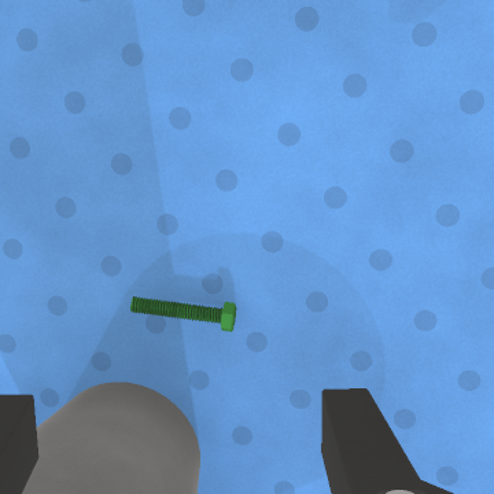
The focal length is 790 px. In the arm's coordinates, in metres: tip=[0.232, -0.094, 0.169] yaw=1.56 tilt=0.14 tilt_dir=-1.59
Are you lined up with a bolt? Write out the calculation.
Bolt: pixel (187, 312)
Where the gripper would land: (258, 245)
Offset right in the image ≈ -0.025 m
Offset up in the image ≈ -0.023 m
Image right, in the arm's axes = (cos(yaw), sin(yaw)) = (cos(1.56), sin(1.56)) = (0.011, 1.000)
Image up, in the arm's axes = (-sin(yaw), cos(yaw)) = (-1.000, 0.011)
Move = offset right * image right + offset up * image up = -0.025 * (0.011, 1.000) + (-0.023) * (-1.000, 0.011) = (0.023, -0.025) m
New position = tip + move = (0.232, -0.094) + (0.023, -0.025) = (0.255, -0.119) m
Distance to move = sqrt(0.023^2 + (-0.025)^2) = 0.034 m
Lined up (within 0.02 m)? 0.034 >= 0.02, so no
